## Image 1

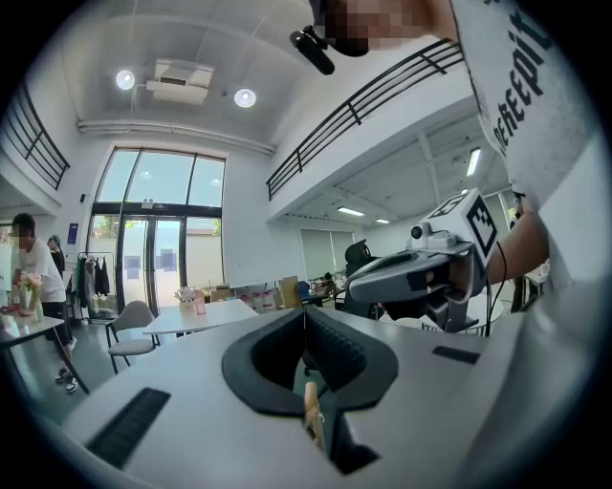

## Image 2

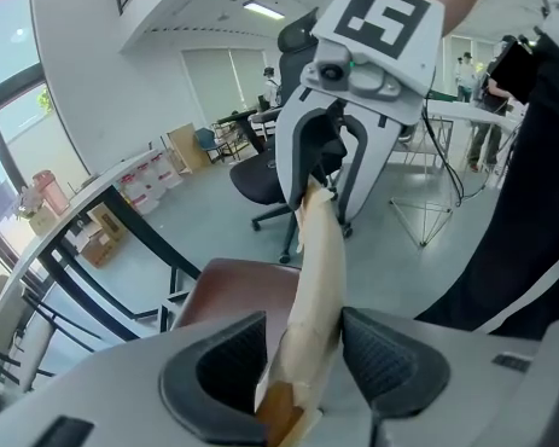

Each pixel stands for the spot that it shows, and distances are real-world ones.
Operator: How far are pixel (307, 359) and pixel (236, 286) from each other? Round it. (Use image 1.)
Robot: approx. 254 centimetres
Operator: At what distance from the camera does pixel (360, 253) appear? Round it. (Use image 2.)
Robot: approx. 90 centimetres
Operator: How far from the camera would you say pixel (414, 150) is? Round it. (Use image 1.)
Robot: approx. 186 centimetres
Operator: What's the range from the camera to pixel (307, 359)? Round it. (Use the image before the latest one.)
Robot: approx. 77 centimetres
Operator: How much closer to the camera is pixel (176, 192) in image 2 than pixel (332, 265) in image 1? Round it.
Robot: 314 centimetres
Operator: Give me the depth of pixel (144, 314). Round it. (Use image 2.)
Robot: approx. 96 centimetres
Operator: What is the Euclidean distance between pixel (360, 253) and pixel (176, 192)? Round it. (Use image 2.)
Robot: approx. 244 centimetres
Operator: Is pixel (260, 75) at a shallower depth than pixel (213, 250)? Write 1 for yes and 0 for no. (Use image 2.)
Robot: 0
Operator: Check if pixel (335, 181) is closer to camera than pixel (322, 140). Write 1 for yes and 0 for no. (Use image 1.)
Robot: 0
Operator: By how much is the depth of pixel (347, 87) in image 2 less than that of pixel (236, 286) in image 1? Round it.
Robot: 272 centimetres
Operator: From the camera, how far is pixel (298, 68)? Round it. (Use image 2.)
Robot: approx. 86 centimetres
